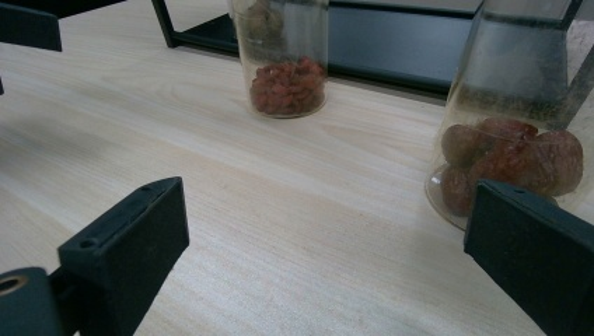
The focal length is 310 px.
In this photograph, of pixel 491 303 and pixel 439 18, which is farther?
pixel 439 18

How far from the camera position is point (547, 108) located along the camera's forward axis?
10.3 centimetres

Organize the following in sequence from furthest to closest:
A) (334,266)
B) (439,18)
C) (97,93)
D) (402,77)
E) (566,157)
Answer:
(439,18) > (97,93) > (402,77) > (334,266) > (566,157)

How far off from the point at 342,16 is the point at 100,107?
0.306 m

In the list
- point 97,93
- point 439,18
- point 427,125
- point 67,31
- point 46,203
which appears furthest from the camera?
point 67,31

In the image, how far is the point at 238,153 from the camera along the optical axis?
0.675 feet

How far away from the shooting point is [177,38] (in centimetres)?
35.7

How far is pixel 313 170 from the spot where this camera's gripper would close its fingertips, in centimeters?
7.7

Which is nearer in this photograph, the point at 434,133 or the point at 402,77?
the point at 434,133

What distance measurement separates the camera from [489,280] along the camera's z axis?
13.1 cm

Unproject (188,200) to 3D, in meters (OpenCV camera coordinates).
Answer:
(-0.062, 0.019, 0.175)

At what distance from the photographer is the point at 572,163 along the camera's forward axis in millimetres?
111

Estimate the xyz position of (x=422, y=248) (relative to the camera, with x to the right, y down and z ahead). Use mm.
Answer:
(60, 38, 144)

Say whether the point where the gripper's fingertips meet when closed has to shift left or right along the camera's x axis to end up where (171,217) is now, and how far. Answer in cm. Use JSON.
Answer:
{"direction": "left", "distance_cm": 4.2}

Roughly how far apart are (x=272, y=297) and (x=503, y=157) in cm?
11.0

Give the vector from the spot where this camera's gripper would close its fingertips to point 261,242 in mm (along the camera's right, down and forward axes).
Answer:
(-26, 31, 39)

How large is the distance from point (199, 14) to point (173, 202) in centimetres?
47.9

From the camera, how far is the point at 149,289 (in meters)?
0.071

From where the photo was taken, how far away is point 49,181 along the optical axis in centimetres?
19.5

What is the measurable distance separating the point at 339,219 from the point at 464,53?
0.308 ft

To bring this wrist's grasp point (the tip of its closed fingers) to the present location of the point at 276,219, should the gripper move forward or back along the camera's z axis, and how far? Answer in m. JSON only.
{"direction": "forward", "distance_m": 0.049}

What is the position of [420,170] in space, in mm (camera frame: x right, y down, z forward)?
(75, 1, 184)

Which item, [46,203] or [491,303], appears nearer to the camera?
[491,303]

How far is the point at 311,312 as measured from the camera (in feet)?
0.409

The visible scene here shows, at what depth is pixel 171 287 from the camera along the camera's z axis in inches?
5.33

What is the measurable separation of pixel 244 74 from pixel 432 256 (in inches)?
6.99

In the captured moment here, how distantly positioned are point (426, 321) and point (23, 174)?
25.3cm
